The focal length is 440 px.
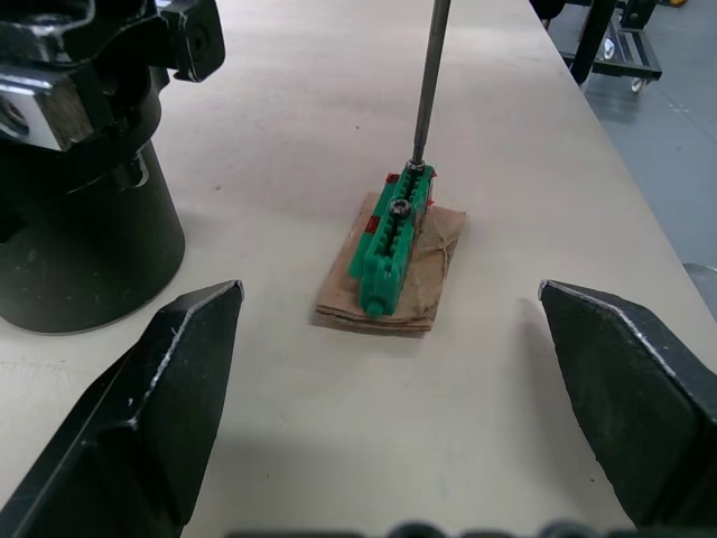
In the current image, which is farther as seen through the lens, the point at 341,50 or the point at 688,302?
the point at 341,50

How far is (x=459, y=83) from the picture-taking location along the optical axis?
194mm

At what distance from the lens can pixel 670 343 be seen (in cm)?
6.5

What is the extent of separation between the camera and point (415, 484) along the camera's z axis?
0.082m

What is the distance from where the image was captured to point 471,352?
10.1 cm

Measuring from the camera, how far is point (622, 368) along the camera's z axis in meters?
0.069

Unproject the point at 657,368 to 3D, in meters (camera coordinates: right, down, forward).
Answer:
(0.043, 0.015, 0.062)

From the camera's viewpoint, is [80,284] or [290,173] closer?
[80,284]

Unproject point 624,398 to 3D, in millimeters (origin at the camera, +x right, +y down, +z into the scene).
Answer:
(42, 21, 69)

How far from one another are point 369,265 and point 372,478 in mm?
42

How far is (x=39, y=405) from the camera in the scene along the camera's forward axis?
9.0cm

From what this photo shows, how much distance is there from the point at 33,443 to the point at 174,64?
77 millimetres

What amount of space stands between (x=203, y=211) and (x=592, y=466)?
11.7 centimetres

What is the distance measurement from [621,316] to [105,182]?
9.5cm

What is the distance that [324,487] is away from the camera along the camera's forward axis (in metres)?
0.081

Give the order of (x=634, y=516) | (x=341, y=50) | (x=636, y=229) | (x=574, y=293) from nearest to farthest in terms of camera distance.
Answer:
(x=634, y=516) → (x=574, y=293) → (x=636, y=229) → (x=341, y=50)

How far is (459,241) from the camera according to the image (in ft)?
0.410

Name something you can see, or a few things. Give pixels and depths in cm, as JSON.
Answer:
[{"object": "small green-and-brown box", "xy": [392, 240], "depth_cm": 10.2}]
